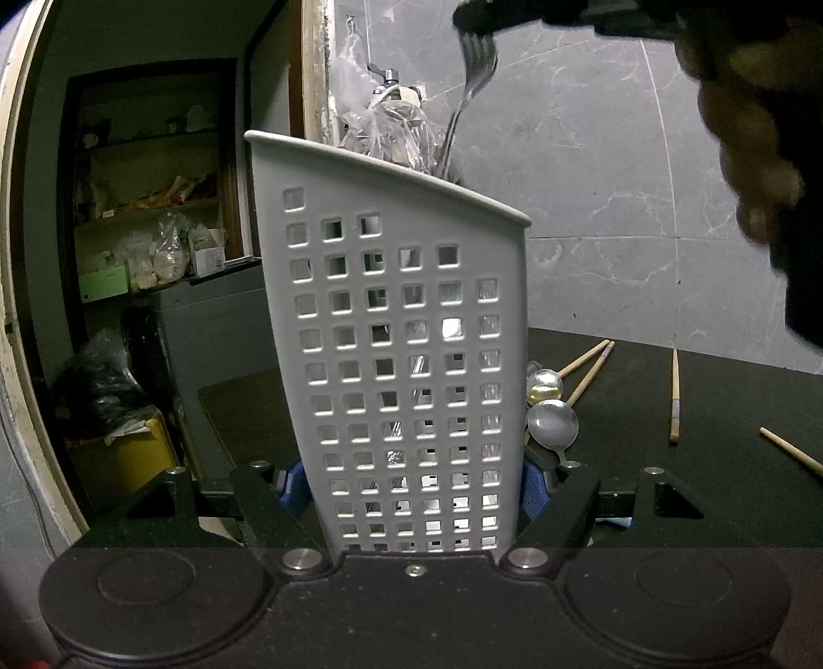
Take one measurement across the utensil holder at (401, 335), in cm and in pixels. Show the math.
Physical size ≈ 5.9 cm
Edge pixels: (275, 342), (526, 347)
Apparent size = √((526 - 275)² + (347 - 342)²) = 251 px
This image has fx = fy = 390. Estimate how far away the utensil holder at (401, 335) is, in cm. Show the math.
Depth = focal length × physical size / apparent size = 390 × 5.9 / 251 = 9.2 cm
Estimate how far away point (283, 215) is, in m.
0.078
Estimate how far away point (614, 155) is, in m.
0.420
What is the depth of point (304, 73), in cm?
69.4
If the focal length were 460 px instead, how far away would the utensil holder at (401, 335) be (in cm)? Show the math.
Depth = focal length × physical size / apparent size = 460 × 5.9 / 251 = 10.8 cm
